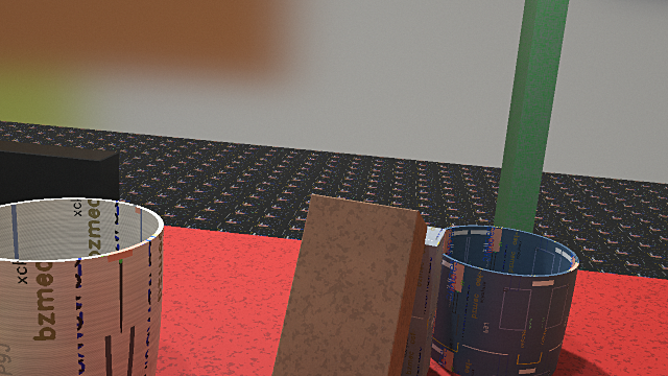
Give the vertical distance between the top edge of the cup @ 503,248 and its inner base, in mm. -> 66 mm
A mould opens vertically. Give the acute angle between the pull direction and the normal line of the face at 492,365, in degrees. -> 87°
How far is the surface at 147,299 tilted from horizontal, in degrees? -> 89°
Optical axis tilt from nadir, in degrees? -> 75°
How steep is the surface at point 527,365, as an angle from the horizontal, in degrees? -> 87°
